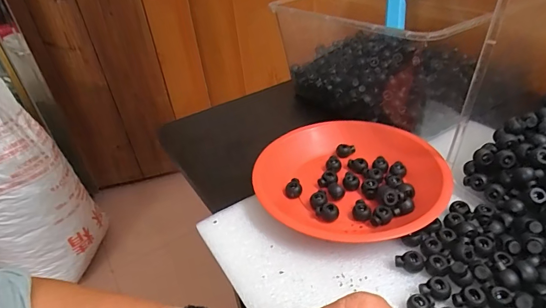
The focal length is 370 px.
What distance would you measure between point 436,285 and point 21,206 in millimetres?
1093

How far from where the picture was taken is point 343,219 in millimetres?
357

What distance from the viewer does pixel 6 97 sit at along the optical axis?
3.337ft

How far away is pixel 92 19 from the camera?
3.971 feet

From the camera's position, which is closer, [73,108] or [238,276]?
[238,276]

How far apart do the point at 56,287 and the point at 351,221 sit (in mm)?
263

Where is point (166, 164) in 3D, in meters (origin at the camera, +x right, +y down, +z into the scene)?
(-0.471, 0.048, 1.634)

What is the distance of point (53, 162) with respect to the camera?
42.18 inches

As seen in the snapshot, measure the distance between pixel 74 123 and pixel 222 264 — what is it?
137.7 centimetres

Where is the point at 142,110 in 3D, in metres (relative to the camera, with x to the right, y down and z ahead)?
(-0.520, -0.175, 1.465)

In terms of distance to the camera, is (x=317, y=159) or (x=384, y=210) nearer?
(x=384, y=210)

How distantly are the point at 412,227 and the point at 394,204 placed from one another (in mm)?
42

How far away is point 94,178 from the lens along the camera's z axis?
5.218 feet

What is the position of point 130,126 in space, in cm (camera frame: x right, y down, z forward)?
(-58.9, -11.4, 151.8)

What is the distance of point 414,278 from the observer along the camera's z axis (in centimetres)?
30.0

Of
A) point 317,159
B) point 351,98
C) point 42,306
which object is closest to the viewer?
point 42,306

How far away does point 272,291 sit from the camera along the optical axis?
0.30 metres

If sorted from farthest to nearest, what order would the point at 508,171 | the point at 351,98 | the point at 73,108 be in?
the point at 73,108 → the point at 351,98 → the point at 508,171

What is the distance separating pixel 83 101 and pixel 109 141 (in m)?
0.20

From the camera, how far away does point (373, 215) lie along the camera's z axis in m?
0.35

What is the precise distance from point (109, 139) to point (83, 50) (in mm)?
416

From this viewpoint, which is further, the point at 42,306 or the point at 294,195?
the point at 294,195

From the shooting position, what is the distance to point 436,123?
45.6 centimetres
